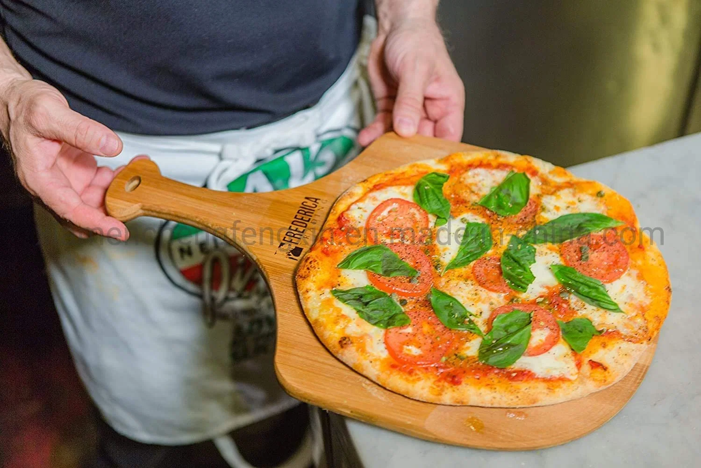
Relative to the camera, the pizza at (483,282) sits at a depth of 79.8cm.
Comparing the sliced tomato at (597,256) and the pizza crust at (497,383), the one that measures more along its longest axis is the pizza crust.
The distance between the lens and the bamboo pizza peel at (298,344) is 75.2cm.
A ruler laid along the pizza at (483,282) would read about 31.1cm.
